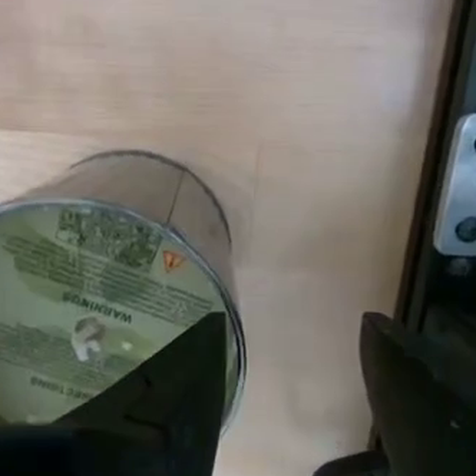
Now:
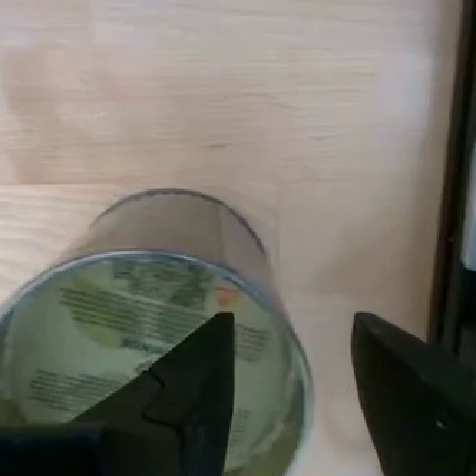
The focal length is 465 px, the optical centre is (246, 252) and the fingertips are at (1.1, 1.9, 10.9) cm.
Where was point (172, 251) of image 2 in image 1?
[122, 207]
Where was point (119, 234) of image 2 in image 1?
[72, 185]
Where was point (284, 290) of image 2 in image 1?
[245, 261]
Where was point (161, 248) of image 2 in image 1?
[110, 203]
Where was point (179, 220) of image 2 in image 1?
[140, 180]
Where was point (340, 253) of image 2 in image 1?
[310, 229]
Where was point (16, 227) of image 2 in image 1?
out of view
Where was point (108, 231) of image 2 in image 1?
[61, 181]
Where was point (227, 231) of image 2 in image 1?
[185, 198]
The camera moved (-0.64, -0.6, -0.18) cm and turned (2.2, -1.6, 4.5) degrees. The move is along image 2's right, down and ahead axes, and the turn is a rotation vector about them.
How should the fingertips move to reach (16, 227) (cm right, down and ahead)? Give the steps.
Same point in image 1: out of view, so can't triangulate
Estimated depth ~ 18.6 cm
Right of the camera = (x - centre x) * depth / focal length = (16 - 246) * 18.6 / 465 = -9.2 cm
Down from the camera = (y - centre y) * depth / focal length = (227 - 252) * 18.6 / 465 = -1.0 cm
Offset = (right, down, depth) - fingertips = (-9.2, -1.0, 18.6) - (1.1, 1.9, 10.9) = (-10.3, -2.9, 7.7) cm
Between the fingers? no
